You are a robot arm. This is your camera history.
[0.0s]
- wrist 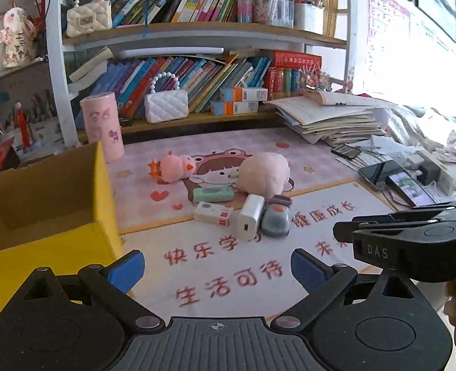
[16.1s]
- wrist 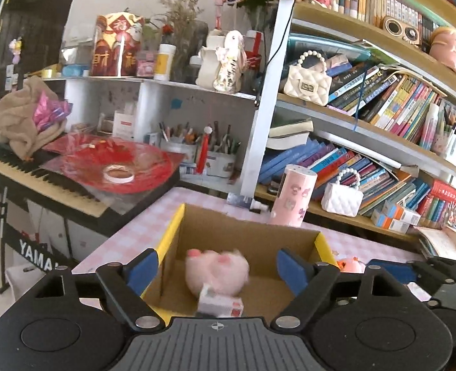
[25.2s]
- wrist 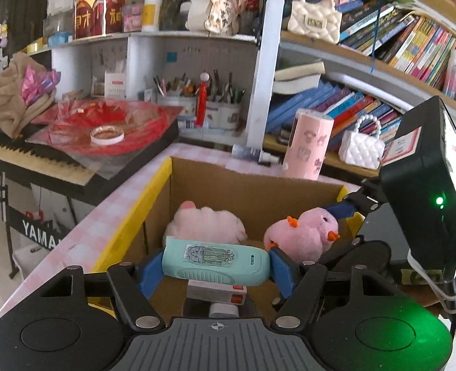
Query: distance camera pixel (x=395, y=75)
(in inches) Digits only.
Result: 18.1
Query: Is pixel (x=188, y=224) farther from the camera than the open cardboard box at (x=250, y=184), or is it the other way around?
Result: open cardboard box at (x=250, y=184)
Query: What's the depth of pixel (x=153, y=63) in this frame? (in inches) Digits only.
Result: 29.3
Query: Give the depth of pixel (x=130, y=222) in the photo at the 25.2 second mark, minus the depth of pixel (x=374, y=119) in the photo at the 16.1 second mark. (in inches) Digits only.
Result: -16.9
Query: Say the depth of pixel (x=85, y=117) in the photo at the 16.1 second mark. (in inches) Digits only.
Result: 36.7
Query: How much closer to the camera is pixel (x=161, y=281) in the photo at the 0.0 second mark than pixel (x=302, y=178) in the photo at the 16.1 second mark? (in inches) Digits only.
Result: 10.6
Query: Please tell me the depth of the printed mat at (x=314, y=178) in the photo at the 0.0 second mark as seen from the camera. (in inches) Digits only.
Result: 18.8
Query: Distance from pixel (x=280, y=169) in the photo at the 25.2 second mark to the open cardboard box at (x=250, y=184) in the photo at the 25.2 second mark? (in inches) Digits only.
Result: 11.1
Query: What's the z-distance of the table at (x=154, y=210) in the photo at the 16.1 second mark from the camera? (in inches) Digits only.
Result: 21.6
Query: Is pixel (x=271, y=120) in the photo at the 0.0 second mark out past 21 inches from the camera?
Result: Yes.
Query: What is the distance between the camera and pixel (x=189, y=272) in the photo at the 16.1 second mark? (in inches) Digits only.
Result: 12.8
